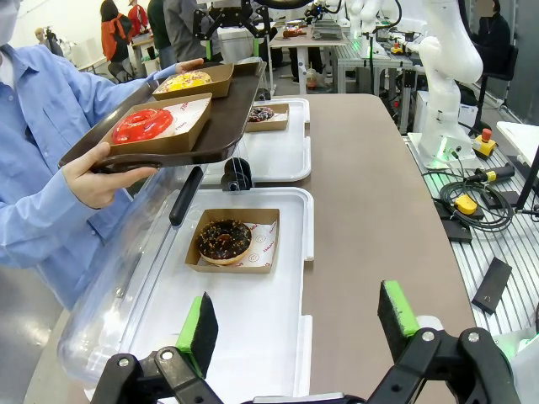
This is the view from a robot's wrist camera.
breadth of the chocolate donut: 9 centimeters
range to the chocolate donut: 50 centimeters
